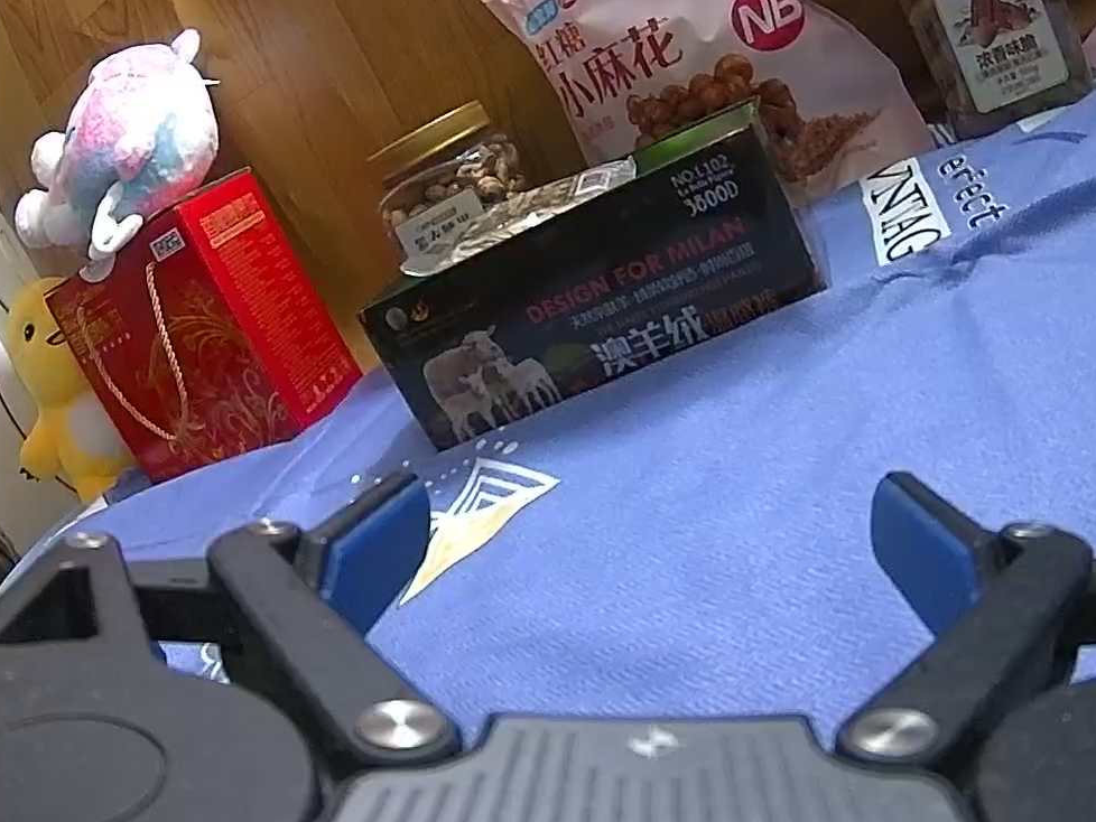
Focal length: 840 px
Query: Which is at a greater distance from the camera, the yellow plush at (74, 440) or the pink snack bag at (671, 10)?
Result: The yellow plush, by depth.
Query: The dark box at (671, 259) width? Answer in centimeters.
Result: My estimate is 7.1cm.
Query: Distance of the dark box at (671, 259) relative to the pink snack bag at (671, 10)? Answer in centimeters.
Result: Just about 16.5cm.
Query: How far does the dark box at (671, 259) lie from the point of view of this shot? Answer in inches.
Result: Roughly 12.7in.
